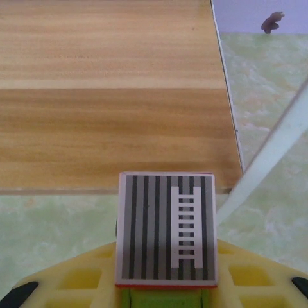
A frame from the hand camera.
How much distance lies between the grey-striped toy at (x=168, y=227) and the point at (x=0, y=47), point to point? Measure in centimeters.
22.1 cm
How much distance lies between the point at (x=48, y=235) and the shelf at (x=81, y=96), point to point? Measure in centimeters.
18.9 cm
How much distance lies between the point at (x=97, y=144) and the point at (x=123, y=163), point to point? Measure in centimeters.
2.2 cm
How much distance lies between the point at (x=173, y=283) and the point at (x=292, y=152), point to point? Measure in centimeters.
33.9 cm
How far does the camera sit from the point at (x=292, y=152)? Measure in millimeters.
341 mm
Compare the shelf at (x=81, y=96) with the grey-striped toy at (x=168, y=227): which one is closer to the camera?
The grey-striped toy
